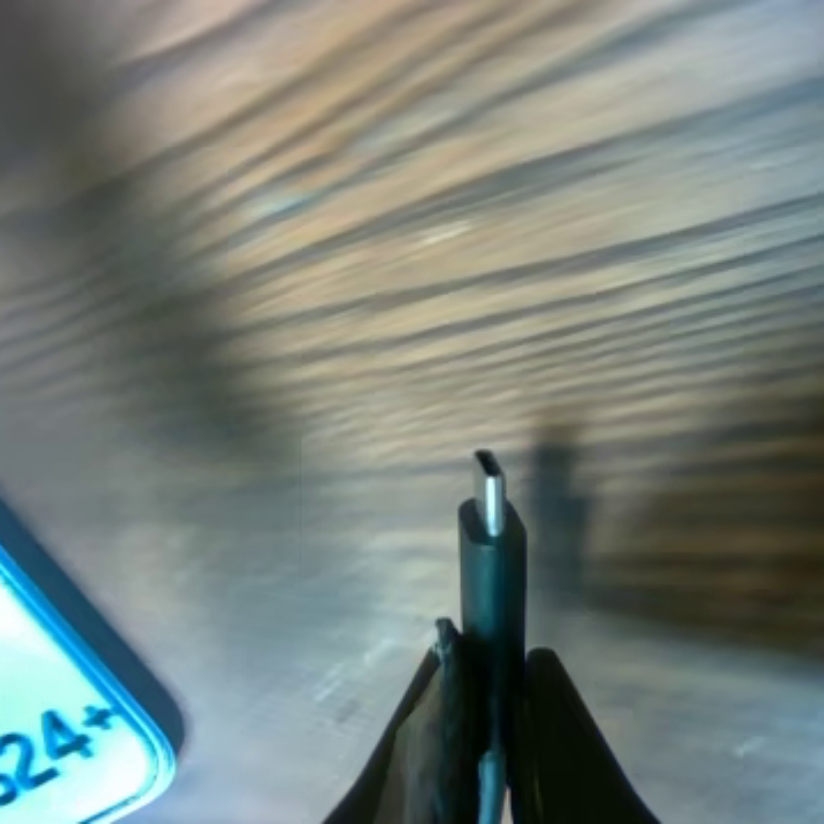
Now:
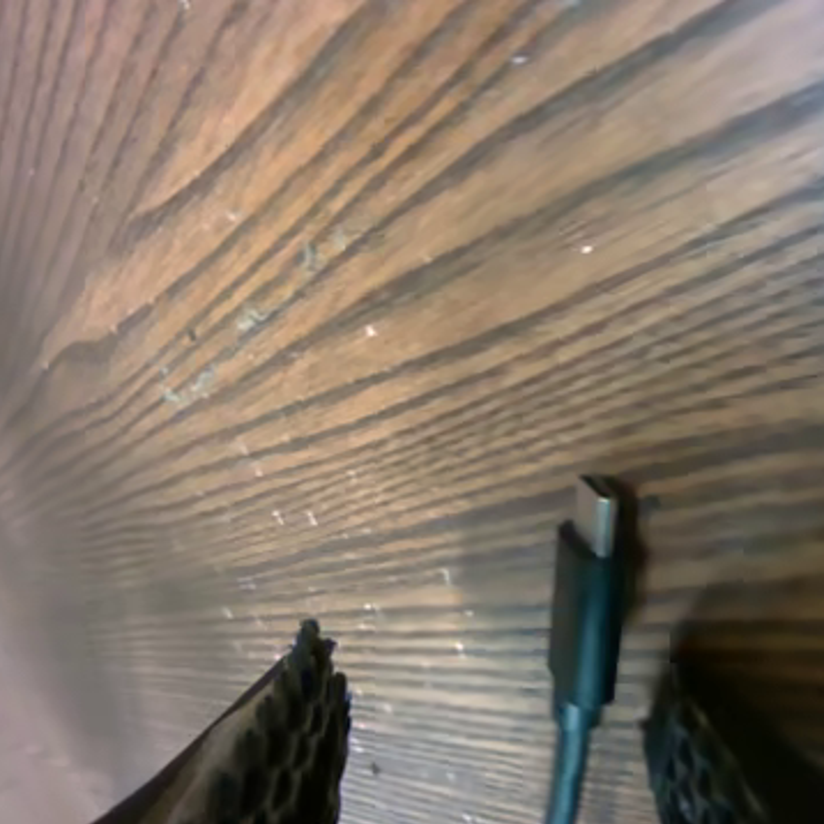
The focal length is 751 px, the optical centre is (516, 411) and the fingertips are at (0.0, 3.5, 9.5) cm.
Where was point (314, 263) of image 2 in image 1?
[370, 147]
